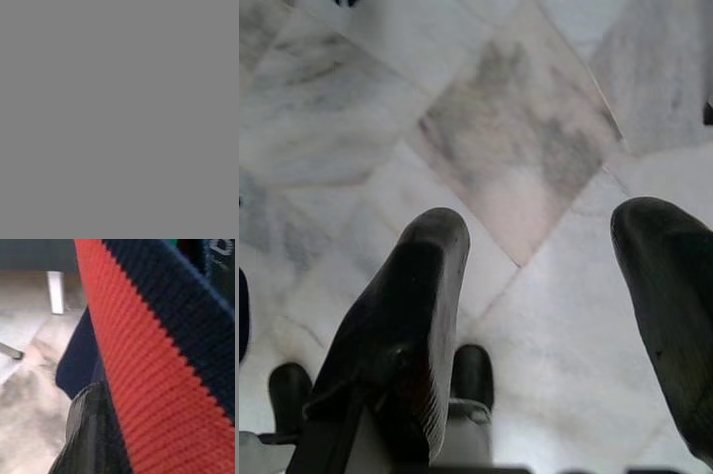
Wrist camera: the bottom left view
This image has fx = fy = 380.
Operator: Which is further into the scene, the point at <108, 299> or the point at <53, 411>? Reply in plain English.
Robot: I think the point at <53, 411>.
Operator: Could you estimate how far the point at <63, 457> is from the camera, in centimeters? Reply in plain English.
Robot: The camera is 6.9 cm from the point at <63, 457>.
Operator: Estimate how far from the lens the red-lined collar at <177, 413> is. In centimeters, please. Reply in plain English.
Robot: About 5.6 cm.
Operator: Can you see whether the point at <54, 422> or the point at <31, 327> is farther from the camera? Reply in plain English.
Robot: The more distant is the point at <31, 327>.
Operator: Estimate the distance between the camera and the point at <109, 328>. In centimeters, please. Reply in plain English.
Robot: Estimated at 6.2 cm.
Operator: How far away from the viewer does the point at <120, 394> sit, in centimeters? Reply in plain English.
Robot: Close to 6.1 cm.
